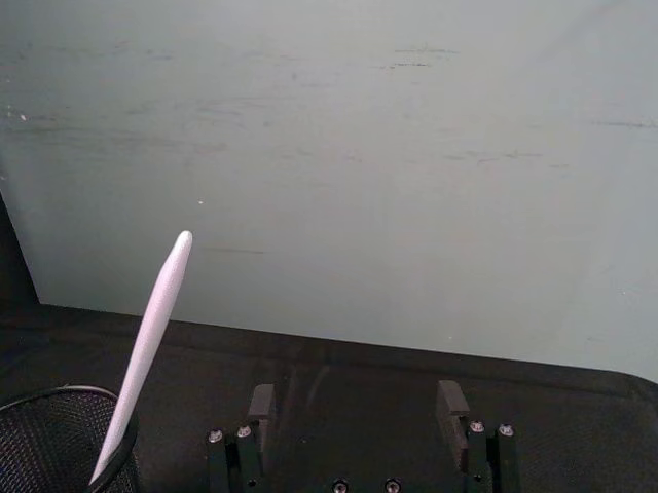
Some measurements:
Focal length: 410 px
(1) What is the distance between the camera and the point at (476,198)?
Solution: about 25.4 inches
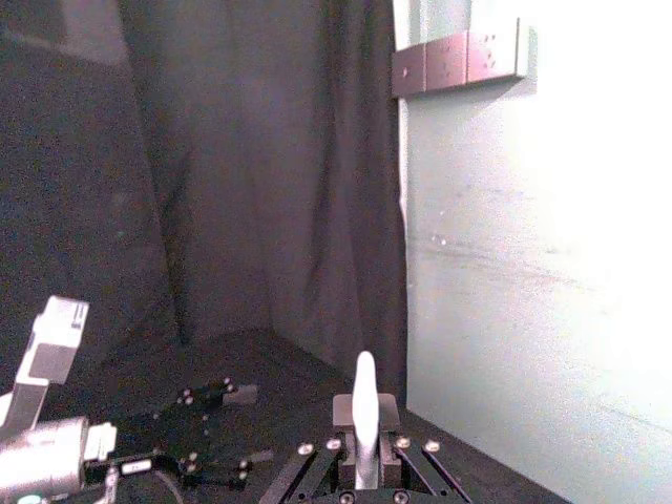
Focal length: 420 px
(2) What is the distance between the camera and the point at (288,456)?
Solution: about 20.1 inches
